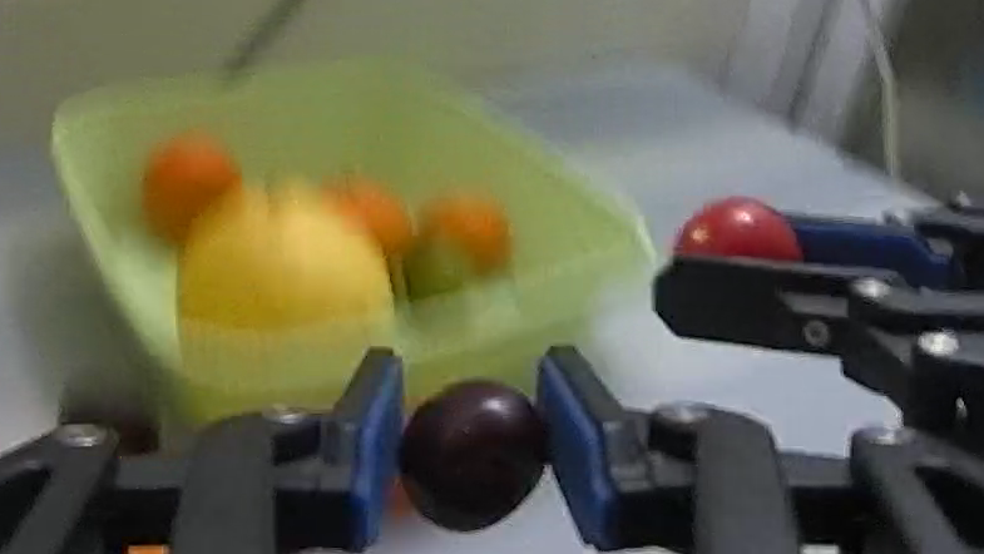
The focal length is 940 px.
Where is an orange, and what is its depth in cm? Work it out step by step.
Location: (187, 172)
Endpoints: (145, 219), (220, 143)
Span in pixels = √((220 − 145)² + (219 − 143)²) = 107 px
Real span ≈ 4.2 cm
Depth = focal length × real span ÷ span in pixels = 940 × 4.2 ÷ 107 = 36.9 cm
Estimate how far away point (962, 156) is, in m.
0.65
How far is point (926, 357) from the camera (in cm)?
15.2
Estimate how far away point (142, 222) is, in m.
0.35
